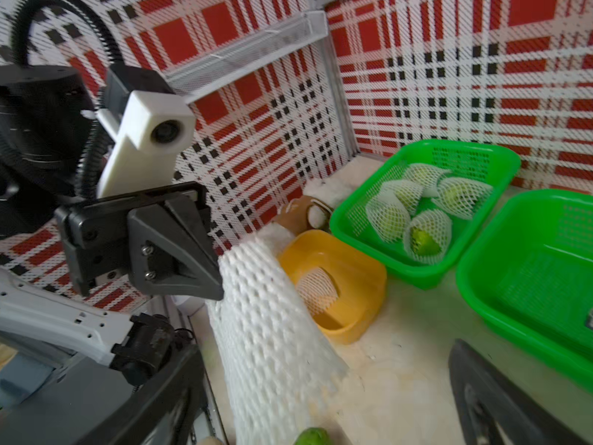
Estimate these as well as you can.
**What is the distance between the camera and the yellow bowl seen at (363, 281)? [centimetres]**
50.4 cm

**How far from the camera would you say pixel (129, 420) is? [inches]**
2.7 in

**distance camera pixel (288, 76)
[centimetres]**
75.8 cm

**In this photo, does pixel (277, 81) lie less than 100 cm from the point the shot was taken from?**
yes

